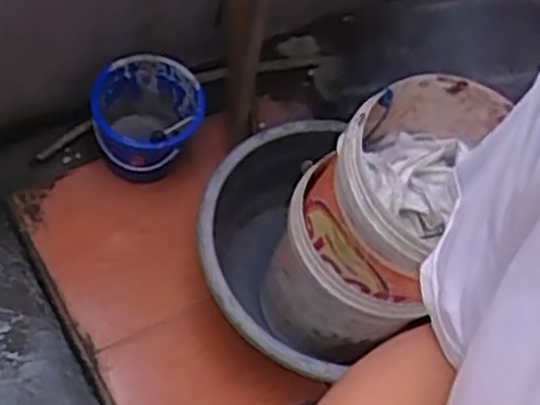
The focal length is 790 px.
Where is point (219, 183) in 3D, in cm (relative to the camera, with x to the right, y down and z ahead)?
(-9.9, -3.6, 152.9)

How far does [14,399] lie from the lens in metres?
1.49

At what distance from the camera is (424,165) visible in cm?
131.9

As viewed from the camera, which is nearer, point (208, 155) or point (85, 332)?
point (85, 332)

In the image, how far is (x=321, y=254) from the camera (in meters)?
1.30

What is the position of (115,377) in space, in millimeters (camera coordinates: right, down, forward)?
(-309, 351, 1556)

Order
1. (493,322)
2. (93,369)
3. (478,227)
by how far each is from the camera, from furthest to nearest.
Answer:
(93,369) → (478,227) → (493,322)

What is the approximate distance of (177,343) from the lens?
64.54 inches

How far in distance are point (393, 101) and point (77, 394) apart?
82.3 centimetres

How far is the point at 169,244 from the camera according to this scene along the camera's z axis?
5.652ft

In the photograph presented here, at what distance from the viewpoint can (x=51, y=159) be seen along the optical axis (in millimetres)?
1782

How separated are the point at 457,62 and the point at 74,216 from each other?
82.5 cm

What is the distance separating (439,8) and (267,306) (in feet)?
2.14

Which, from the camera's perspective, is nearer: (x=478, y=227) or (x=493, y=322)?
(x=493, y=322)

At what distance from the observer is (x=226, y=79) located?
194.8cm

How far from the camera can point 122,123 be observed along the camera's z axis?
1.77 metres

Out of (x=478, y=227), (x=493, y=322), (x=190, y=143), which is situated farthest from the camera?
(x=190, y=143)

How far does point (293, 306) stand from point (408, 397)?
3.422 feet

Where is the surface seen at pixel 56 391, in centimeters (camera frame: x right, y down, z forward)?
(-42.0, 37.4, 151.5)

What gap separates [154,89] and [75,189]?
285mm

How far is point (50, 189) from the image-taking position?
5.426 ft

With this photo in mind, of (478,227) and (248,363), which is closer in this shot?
(478,227)

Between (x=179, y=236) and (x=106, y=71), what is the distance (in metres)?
0.39
